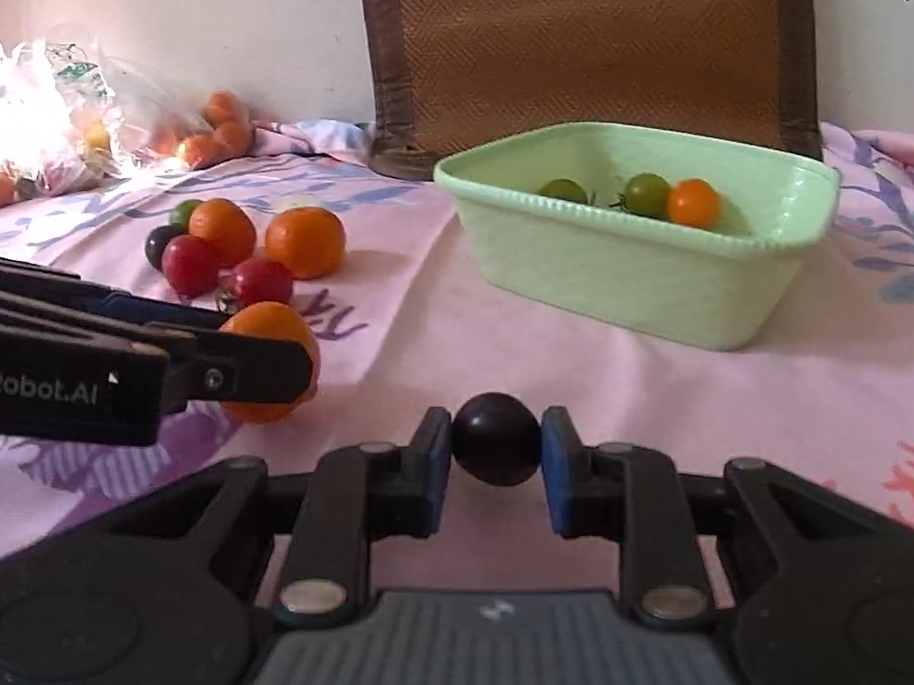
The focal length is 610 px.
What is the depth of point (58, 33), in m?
0.48
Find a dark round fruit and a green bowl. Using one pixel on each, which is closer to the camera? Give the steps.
Dark round fruit: at (497, 438), depth ≈ 12.9 cm
Green bowl: at (639, 276), depth ≈ 22.4 cm
Compare the depths: 12.9 < 22.4
Closer: dark round fruit
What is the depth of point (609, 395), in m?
0.20
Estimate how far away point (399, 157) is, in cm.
49.1
